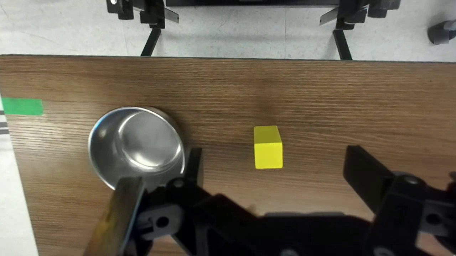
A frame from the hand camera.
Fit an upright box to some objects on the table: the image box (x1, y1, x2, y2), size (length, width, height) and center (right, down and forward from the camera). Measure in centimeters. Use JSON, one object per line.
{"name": "yellow block", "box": [254, 126, 283, 169], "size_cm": [3.2, 2.9, 6.4], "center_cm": [4.6, 1.9, 30.7]}

